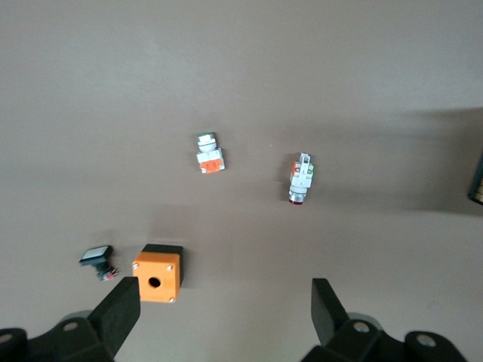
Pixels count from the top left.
[request] If a reach ended at the orange-red block at column 210, row 154 instead of the red button at column 302, row 178, which way must the arm go to fix it, right or left?
[reply] Right.
[request] When the red button at column 302, row 178 and the orange-red block at column 210, row 154 are slid together sideways, which edge of the red button at column 302, row 178 makes contact, right or left?
[reply] Left.
